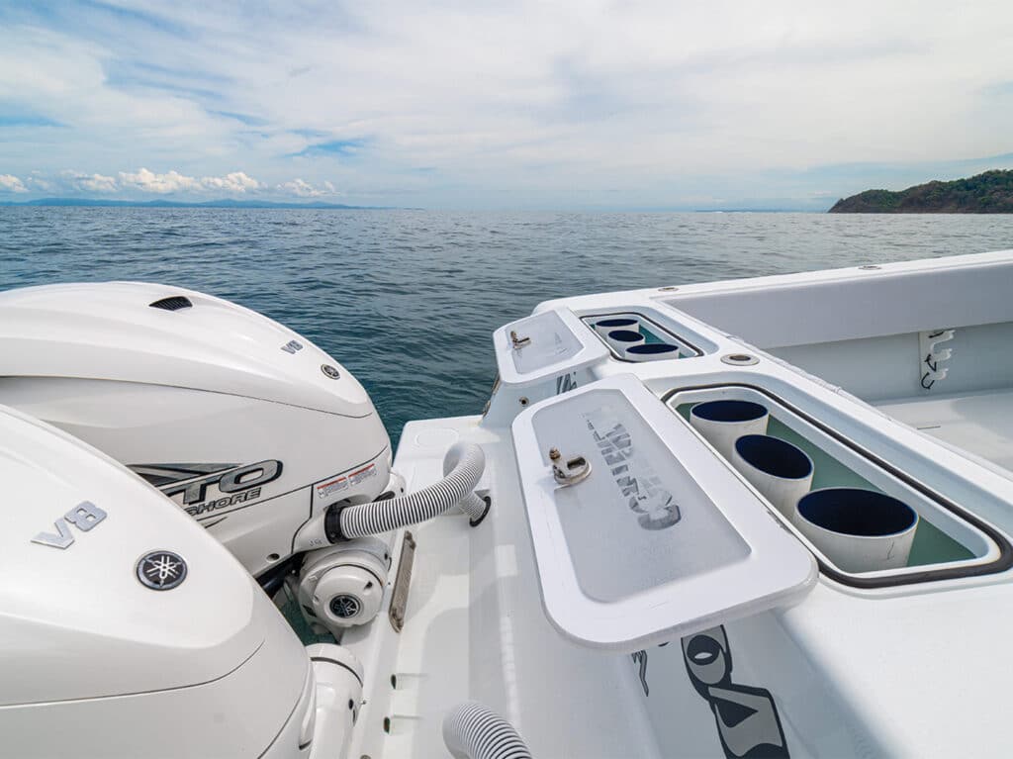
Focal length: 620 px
From where the picture was taken, the hinged hatch lid at [644, 523] is about 0.896 m away.
The deck hardware fitting at [403, 584] appears at a camera distance of 1.484 m.
Along the camera's viewing axis, pixel [977, 627] is 0.718 m out.
Of the corrugated gray hose at [423, 500] and the white cylindrical tube at [858, 527], the one farther from the camera is the corrugated gray hose.
The distance between the lens and pixel [329, 473] is 1.280 m.
